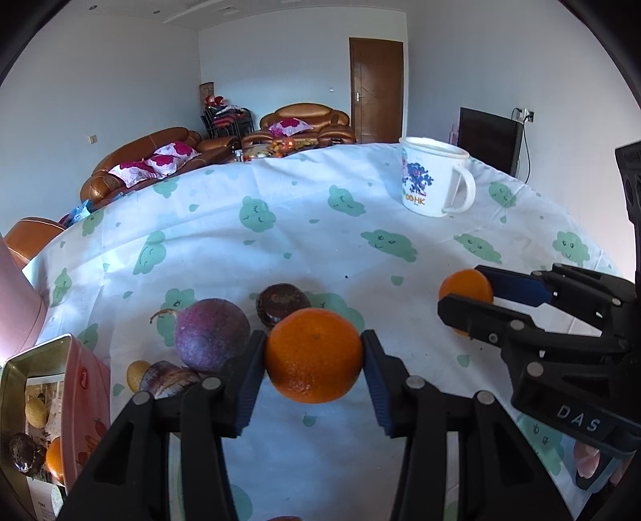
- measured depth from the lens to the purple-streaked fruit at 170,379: 108 mm
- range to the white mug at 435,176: 262 mm
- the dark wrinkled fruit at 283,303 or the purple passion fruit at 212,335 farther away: the dark wrinkled fruit
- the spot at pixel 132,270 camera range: 240 mm
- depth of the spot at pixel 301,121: 2939 mm
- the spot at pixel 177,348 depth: 123 mm
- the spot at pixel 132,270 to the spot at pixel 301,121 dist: 3433 mm
